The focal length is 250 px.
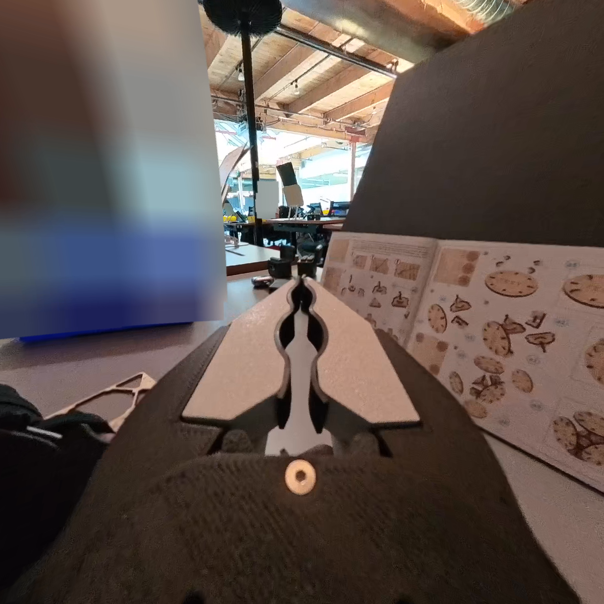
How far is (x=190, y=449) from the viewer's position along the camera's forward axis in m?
0.058

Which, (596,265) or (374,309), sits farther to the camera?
(374,309)

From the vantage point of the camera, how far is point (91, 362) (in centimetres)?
35.8

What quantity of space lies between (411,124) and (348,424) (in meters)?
0.447

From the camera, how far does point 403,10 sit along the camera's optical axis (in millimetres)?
2551

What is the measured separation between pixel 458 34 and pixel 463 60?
4145 millimetres

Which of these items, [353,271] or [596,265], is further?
[353,271]

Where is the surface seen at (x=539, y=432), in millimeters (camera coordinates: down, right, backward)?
(104, 190, -203)

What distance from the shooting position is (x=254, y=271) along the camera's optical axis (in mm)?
872

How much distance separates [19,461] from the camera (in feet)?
0.296

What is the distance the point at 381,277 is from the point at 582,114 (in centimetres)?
22.4

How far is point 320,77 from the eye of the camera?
485.8cm

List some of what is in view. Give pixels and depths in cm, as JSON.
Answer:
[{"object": "black pole", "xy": [251, 130], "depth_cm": 153.9}, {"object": "table", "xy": [81, 366], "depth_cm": 35.1}, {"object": "timber ceiling", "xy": [310, 65], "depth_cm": 430.8}, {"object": "open instruction booklet", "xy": [473, 327], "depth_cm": 24.4}]

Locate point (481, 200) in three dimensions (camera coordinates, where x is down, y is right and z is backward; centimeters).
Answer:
(-10.9, 19.4, -27.4)

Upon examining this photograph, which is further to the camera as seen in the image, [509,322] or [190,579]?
[509,322]

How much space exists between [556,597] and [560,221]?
0.284 meters

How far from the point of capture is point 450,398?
7.0 cm

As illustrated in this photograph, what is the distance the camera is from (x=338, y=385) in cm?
7.3
